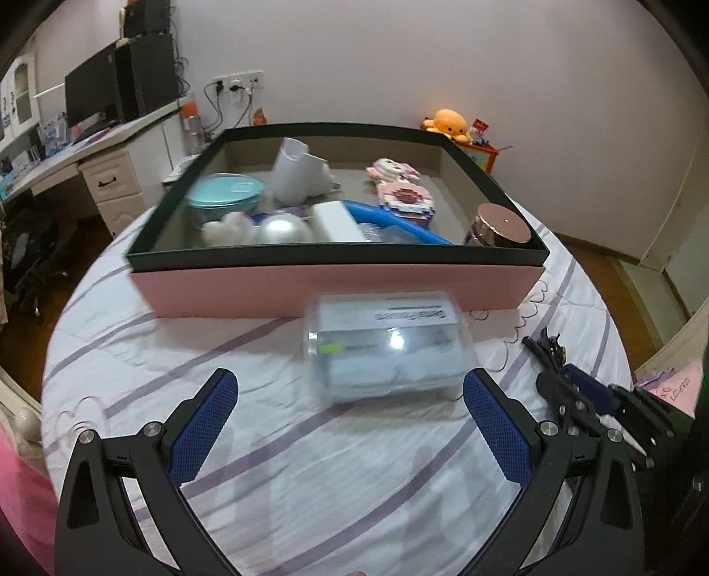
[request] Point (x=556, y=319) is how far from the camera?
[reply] ~18.2 centimeters
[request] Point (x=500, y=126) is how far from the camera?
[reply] ~103.1 centimeters
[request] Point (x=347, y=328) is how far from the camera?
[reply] ~13.7 centimeters
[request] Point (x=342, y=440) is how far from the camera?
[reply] ~12.6 centimeters
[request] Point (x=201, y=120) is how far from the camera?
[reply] ~100.1 centimeters
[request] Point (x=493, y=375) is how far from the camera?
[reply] ~15.2 centimeters
